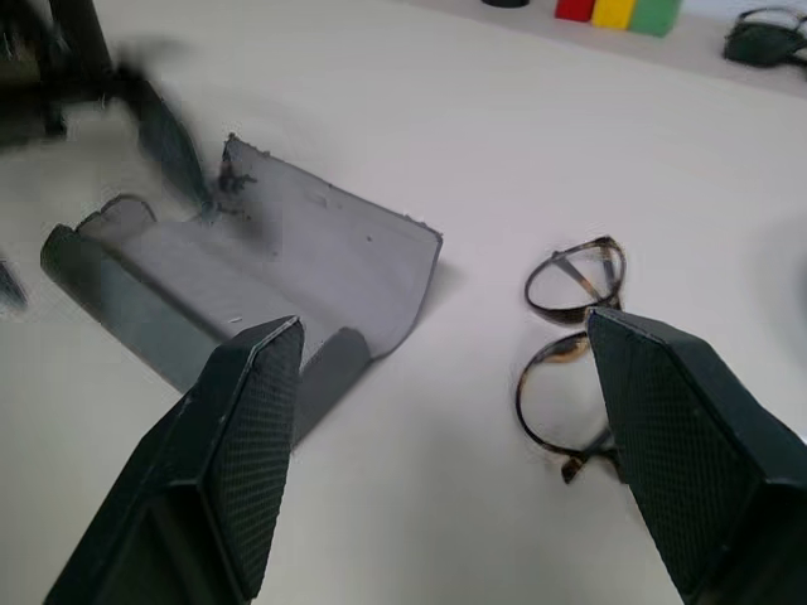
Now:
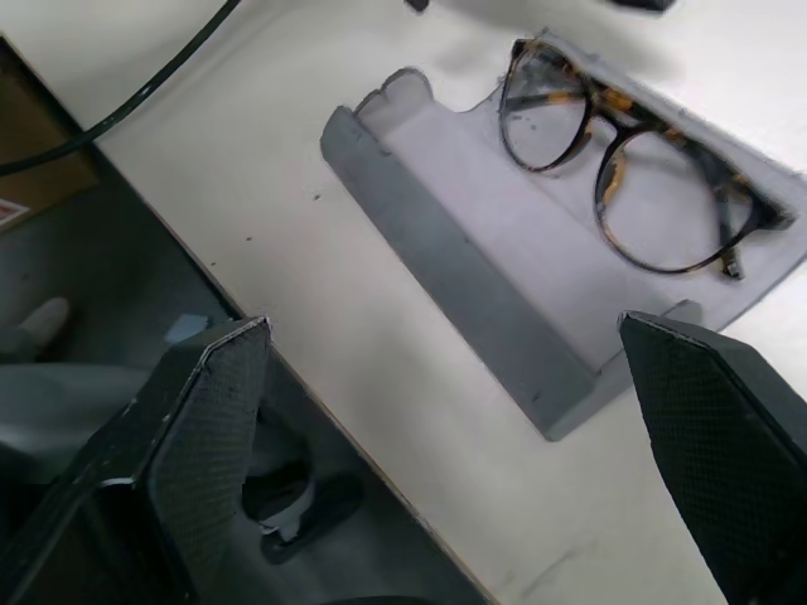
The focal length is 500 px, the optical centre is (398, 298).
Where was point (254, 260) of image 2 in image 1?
out of view
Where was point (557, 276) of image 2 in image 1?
hidden
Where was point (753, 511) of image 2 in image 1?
on the gripper
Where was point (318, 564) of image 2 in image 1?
out of view
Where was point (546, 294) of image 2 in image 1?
hidden
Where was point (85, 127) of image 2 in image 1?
out of view
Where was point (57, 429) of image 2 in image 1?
out of view
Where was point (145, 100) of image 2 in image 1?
out of view
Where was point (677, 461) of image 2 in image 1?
on the gripper
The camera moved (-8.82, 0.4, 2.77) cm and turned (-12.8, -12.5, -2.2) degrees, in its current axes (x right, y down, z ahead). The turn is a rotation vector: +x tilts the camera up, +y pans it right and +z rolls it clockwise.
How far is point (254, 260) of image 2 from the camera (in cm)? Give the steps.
Same point in image 1: out of view, so can't triangulate
Estimated depth ≈ 21.2 cm
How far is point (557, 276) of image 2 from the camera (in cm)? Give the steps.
Same point in image 1: hidden, so can't triangulate
Estimated depth ≈ 18.6 cm
